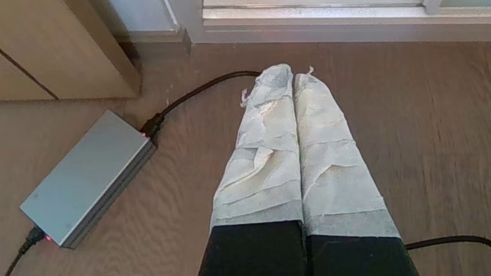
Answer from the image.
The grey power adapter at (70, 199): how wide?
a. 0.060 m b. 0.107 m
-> b.
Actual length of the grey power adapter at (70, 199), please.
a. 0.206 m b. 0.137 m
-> a.
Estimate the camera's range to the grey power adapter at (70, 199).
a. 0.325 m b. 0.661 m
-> b.
